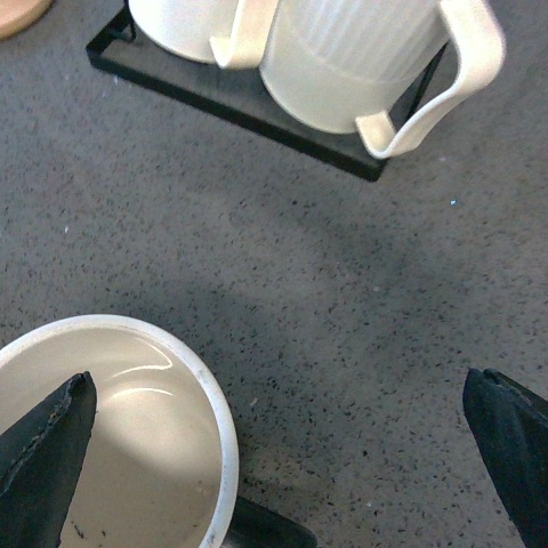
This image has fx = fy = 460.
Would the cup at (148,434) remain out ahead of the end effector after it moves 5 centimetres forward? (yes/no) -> Yes
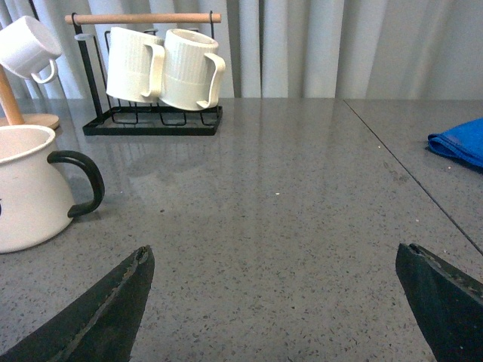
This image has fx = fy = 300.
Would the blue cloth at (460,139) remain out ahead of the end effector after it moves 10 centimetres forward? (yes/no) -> Yes
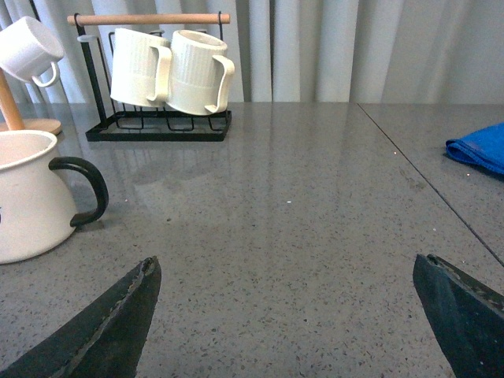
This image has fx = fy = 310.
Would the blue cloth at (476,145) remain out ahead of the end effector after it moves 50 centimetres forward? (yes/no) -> No
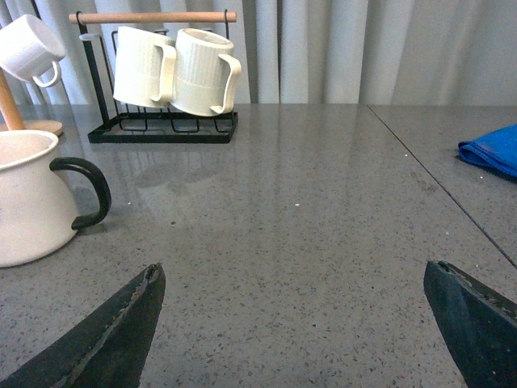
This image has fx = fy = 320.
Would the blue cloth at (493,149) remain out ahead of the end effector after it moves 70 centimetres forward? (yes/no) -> No
